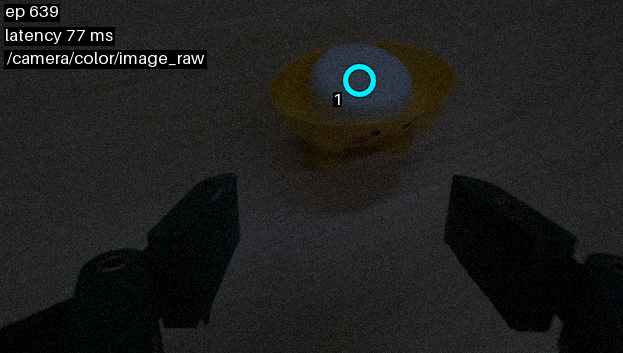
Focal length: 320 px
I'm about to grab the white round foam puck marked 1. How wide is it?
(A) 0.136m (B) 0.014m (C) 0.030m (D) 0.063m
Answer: (D)
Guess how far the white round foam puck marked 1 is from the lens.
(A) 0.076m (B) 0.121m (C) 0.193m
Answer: (C)
